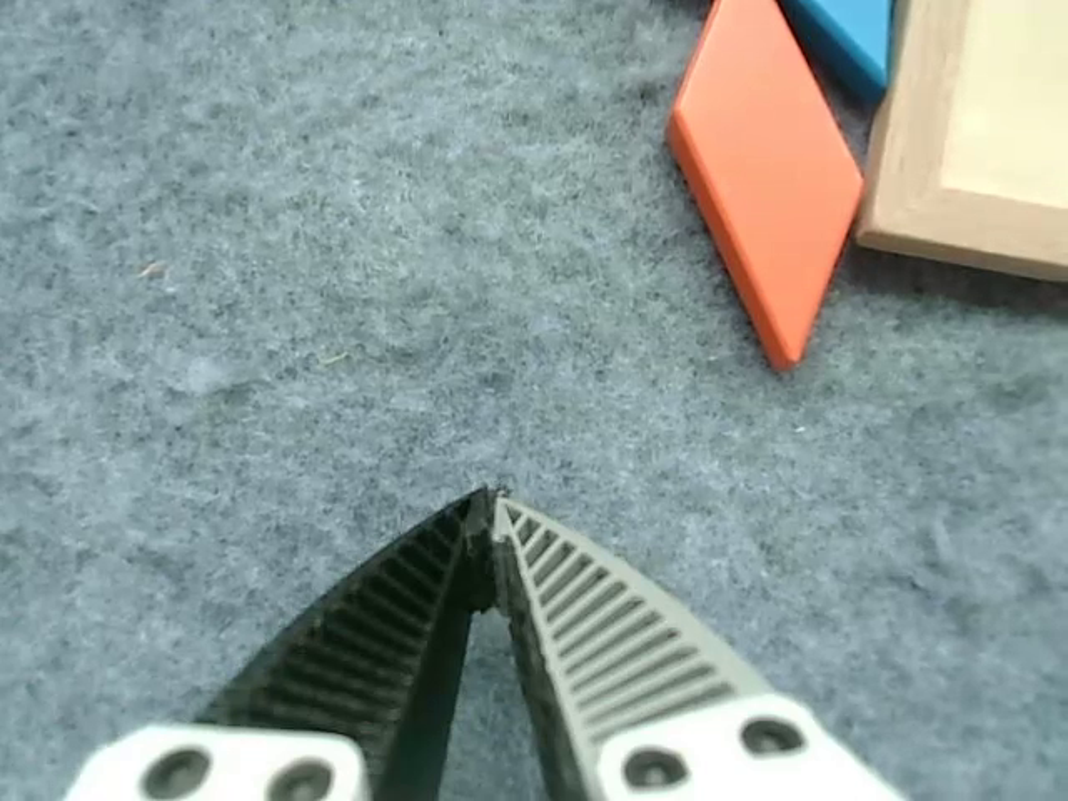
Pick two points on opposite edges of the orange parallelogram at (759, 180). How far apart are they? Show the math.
True size ≈ 2.6 cm
Edge pixels: (699, 208), (843, 142)
Size in the image = √((843 − 699)² + (208 − 142)²) = 158 px
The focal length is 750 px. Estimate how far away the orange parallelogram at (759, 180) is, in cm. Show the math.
Depth = focal length × true size / size in the image = 750 × 2.6 / 158 = 12.3 cm
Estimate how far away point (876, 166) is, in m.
0.127
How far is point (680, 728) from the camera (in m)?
0.074
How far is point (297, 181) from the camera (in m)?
0.142
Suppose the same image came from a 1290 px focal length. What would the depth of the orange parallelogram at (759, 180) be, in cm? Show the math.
Depth = focal length × true size / size in the image = 1290 × 2.6 / 158 = 21.2 cm
